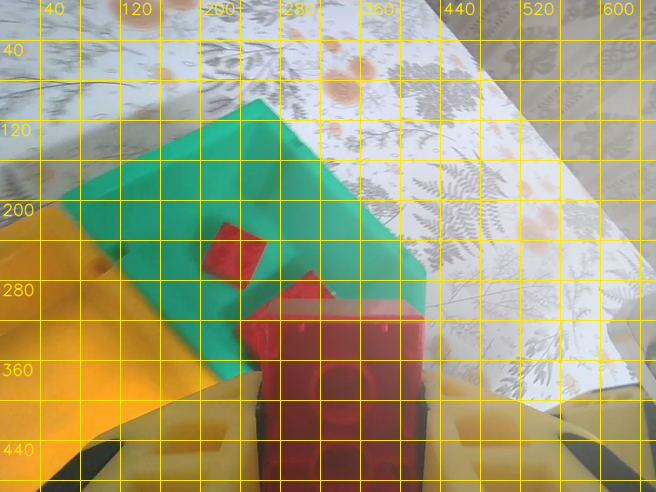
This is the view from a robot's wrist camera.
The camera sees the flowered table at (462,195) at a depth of fifteen inches.
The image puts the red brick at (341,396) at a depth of three inches.
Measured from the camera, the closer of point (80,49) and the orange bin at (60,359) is the orange bin at (60,359).
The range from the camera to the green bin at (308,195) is ten inches.
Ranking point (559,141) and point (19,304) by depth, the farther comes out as point (559,141).
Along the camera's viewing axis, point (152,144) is eleven inches out.
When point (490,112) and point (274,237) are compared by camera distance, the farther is point (490,112).
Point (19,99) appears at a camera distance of ten inches.
